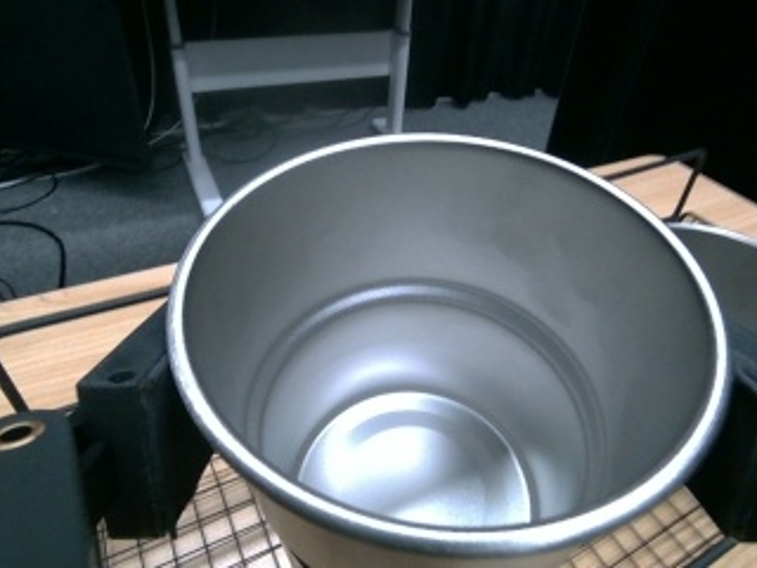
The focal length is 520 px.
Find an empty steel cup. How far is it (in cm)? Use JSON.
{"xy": [429, 391], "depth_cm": 11.6}
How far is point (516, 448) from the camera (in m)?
0.106
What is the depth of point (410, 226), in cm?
9.8
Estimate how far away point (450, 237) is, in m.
0.099
